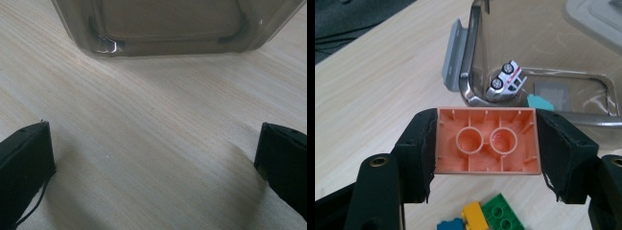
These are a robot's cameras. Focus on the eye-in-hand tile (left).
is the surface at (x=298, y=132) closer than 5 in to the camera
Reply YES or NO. YES.
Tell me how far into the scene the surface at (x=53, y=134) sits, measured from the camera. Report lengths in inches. 4.0 in.
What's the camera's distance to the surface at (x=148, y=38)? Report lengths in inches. 5.2 in.
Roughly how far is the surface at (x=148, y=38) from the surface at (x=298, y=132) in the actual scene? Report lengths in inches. 3.7 in.
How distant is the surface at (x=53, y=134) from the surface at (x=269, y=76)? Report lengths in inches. 4.9 in.
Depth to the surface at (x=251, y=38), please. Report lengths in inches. 5.4 in.
